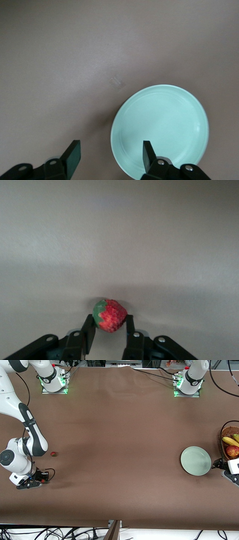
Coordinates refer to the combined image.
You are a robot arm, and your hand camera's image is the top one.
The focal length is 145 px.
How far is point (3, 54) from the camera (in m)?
0.255
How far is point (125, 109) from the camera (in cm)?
27.8
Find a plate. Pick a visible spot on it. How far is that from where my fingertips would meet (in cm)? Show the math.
Where the fingertips would meet: at (111, 146), depth ≈ 16.4 cm
Plate: at (161, 127), depth ≈ 30.0 cm
Forward = object depth - fingertip depth = 30.0 - 16.4 = 13.6 cm
Right of the fingertips ≈ 9.4 cm
Down from the fingertips ≈ 1.2 cm
Distance = sqrt(forward^2 + right^2 + down^2) = sqrt(13.6^2 + 9.4^2 + 1.2^2) = 16.6 cm
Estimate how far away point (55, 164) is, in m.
0.108
